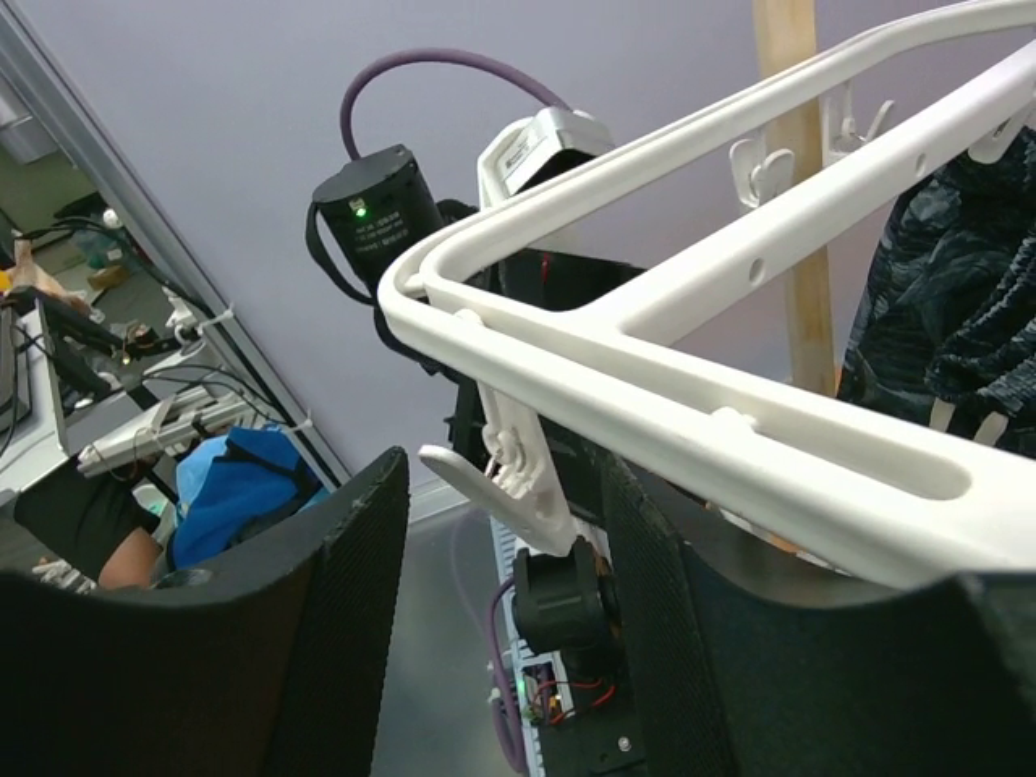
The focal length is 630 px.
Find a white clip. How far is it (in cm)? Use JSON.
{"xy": [526, 462], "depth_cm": 26.4}
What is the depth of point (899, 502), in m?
0.090
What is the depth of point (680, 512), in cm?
10.3
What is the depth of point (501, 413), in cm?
25.9
